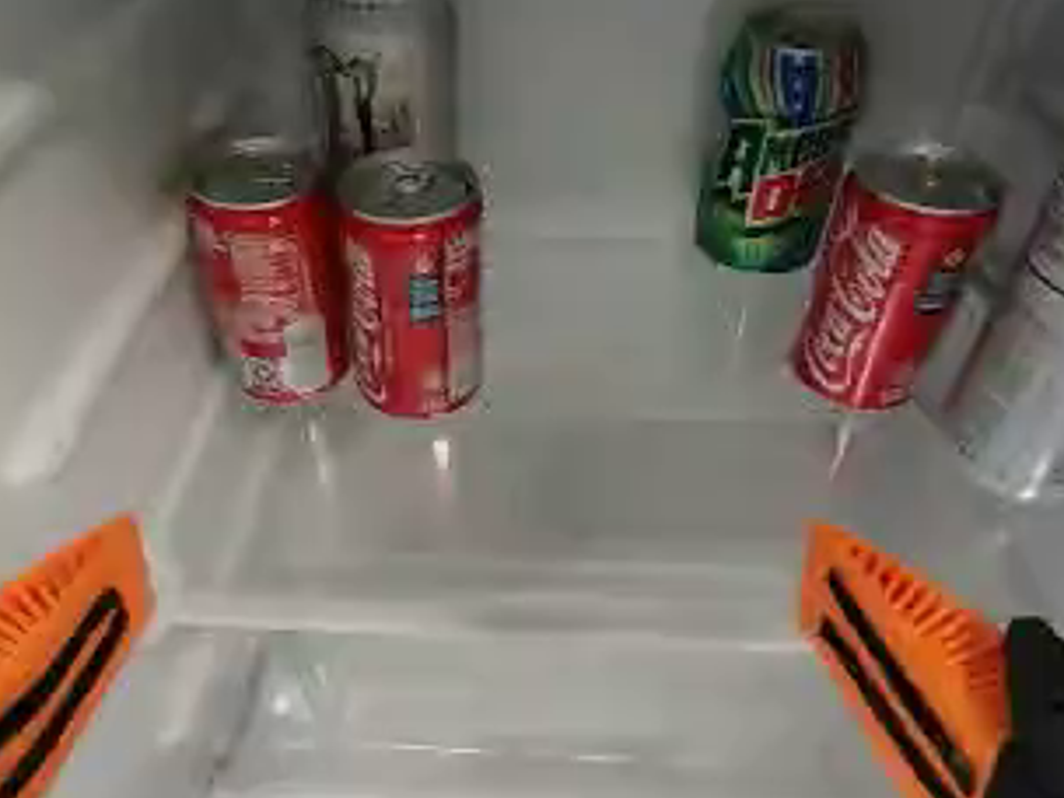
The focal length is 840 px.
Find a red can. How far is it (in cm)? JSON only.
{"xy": [915, 208], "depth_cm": 30.6}
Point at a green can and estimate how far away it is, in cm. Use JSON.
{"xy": [792, 82], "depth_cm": 37.2}
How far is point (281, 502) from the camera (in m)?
0.399
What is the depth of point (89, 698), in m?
0.157
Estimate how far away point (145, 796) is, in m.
0.343
